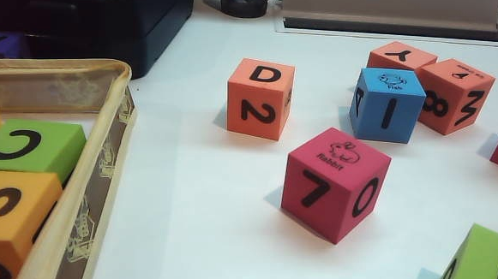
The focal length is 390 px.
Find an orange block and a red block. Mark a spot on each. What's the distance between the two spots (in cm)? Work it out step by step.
Orange block: pixel (259, 84), depth: about 33.0 cm
Red block: pixel (335, 174), depth: about 24.5 cm
Difference across the image: about 9.1 cm
Depth difference = 33.0 - 24.5 = 8.5 cm
Distance = sqrt(difference across the image^2 + depth difference^2) = sqrt(9.1^2 + 8.5^2) = 12.5 cm
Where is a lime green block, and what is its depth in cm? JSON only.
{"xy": [32, 145], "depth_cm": 24.1}
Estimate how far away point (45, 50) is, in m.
0.388
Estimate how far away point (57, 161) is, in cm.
23.5
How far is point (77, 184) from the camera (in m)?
0.224
